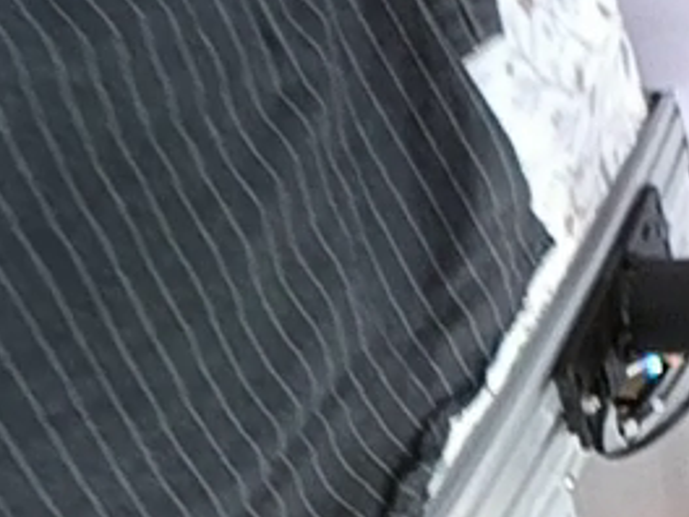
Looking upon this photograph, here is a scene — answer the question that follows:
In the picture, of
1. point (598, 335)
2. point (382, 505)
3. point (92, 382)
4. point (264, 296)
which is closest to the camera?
point (92, 382)

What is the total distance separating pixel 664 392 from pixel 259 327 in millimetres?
405

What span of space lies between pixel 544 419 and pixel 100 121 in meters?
0.32

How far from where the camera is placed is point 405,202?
0.36 m

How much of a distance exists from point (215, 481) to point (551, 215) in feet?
0.92

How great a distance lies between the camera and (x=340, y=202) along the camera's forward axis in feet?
1.09

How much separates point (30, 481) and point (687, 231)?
59.8cm

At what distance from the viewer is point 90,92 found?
0.800 feet

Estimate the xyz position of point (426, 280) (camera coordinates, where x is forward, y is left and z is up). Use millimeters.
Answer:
(362, -33, -9)

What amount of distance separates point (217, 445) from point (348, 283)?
3.29 inches

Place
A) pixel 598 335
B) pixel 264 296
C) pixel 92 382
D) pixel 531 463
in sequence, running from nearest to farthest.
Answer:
pixel 92 382 < pixel 264 296 < pixel 531 463 < pixel 598 335

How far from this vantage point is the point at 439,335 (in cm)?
36.2

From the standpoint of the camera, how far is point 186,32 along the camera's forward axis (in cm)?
27.4

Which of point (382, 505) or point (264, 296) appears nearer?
point (264, 296)

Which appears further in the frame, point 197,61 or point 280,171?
point 280,171

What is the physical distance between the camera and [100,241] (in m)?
0.25

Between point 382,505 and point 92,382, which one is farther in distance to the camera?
point 382,505

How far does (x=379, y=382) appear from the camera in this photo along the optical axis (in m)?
0.35

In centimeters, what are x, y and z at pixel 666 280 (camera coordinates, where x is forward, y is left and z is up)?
(52.5, -19.8, -1.5)

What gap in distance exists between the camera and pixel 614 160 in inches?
22.55

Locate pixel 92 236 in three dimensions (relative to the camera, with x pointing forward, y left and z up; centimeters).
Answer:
(24.5, 7.1, 0.6)

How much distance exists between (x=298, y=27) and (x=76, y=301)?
5.39 inches

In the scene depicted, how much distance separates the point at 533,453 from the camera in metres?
0.47
